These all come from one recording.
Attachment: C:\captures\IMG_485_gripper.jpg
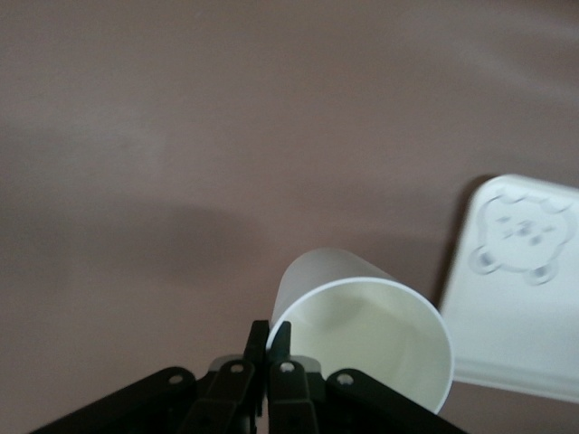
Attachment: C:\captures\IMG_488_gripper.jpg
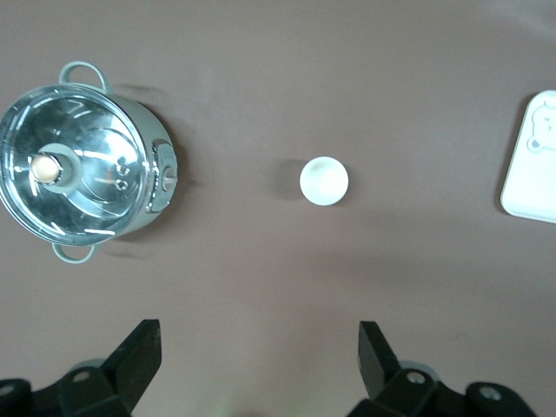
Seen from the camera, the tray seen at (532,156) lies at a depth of 597 mm.
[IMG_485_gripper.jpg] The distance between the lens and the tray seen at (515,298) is 369 mm.
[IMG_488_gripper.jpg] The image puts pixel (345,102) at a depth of 600 mm.
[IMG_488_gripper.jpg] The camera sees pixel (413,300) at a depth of 650 mm.
